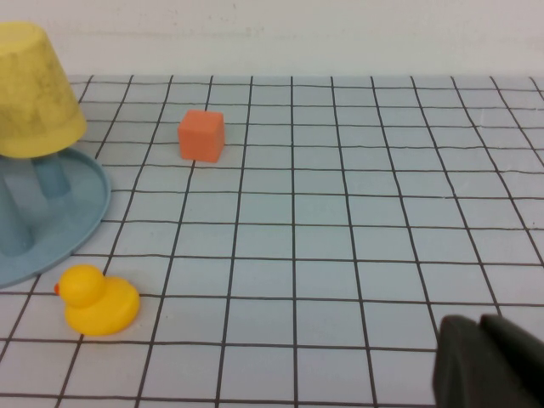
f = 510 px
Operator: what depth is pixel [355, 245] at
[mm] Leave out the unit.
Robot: 452
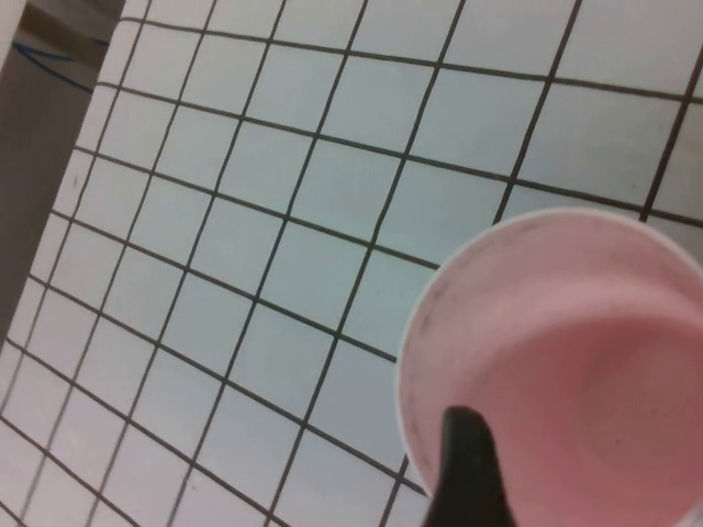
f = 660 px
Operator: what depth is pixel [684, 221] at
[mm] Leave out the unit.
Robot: 198
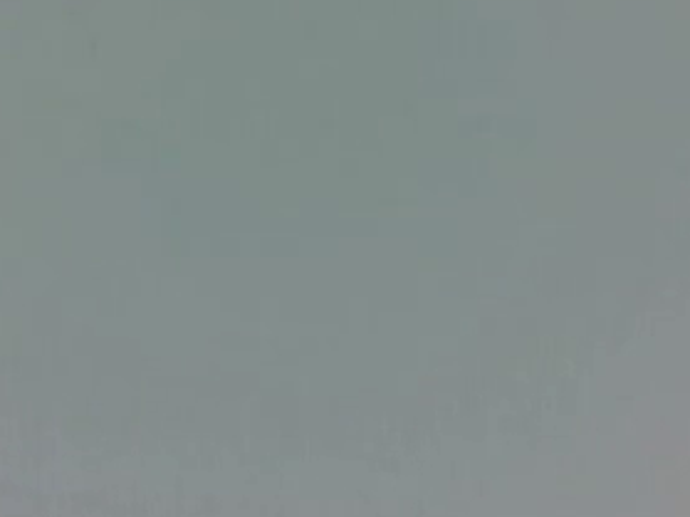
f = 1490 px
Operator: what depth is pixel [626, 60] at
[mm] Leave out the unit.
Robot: 343
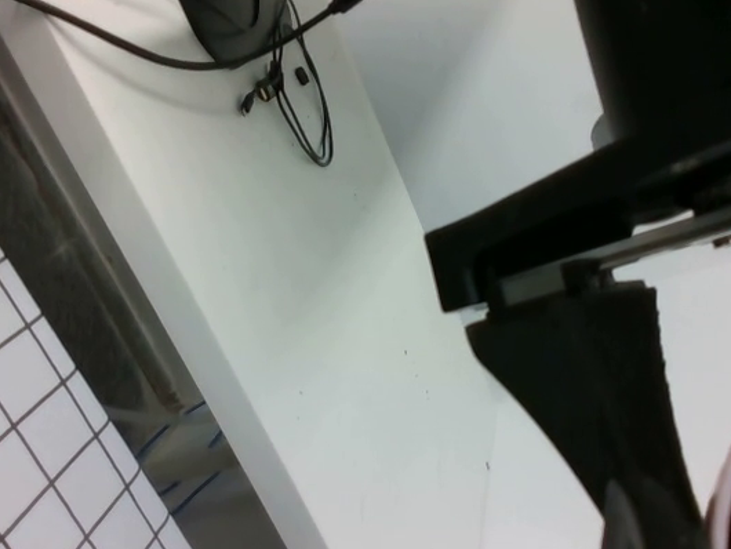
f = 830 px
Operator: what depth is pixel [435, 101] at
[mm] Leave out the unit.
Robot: 1080
